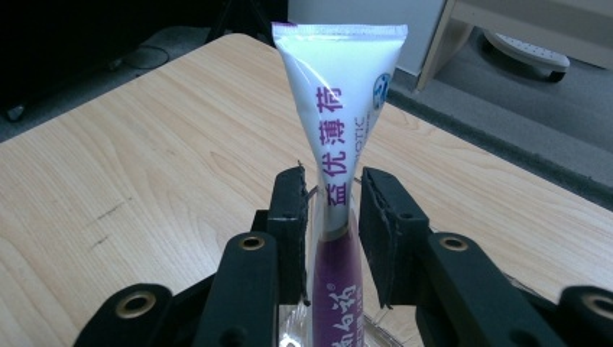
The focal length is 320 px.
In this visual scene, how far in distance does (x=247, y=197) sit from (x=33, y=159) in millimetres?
207

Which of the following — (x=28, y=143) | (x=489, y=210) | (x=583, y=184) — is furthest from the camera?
(x=583, y=184)

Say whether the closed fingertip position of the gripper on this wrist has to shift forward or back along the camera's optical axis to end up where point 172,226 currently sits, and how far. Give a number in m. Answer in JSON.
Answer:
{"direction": "forward", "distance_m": 0.140}

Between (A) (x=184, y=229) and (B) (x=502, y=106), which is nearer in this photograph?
(A) (x=184, y=229)

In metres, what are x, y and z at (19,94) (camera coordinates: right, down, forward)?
(-1.054, -0.289, 1.150)

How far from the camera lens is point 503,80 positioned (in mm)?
1441

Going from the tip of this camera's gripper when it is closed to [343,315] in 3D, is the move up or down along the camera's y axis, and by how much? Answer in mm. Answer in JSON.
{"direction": "down", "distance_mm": 42}

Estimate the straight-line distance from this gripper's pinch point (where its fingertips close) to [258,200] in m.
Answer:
0.17

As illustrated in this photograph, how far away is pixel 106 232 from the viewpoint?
0.25 m

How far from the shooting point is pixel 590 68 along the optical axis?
1.52 m

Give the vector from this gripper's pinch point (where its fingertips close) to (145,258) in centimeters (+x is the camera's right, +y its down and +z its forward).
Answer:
(-12.9, 5.7, 12.2)

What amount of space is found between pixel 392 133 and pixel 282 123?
0.12 meters

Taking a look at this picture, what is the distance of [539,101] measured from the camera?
1347mm

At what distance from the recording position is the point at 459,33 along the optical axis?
1.39 m

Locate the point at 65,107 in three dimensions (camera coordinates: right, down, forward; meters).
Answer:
(-0.978, -0.267, 1.270)

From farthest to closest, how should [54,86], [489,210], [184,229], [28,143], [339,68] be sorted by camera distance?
[54,86], [28,143], [489,210], [184,229], [339,68]

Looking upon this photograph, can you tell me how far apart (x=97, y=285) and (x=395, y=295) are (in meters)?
0.23

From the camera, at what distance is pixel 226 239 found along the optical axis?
0.25 m

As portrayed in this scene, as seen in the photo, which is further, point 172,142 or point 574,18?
point 574,18

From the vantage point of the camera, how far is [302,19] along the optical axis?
5.054 ft

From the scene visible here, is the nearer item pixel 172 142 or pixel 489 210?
pixel 489 210

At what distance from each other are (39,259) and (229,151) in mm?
168

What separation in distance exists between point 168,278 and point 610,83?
6.601 feet

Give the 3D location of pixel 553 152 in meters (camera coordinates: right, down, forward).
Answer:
(0.922, -0.077, 1.163)

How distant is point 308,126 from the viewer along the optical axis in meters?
0.09

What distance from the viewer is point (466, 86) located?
140.2cm

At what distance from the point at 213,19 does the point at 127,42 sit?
43.3 centimetres
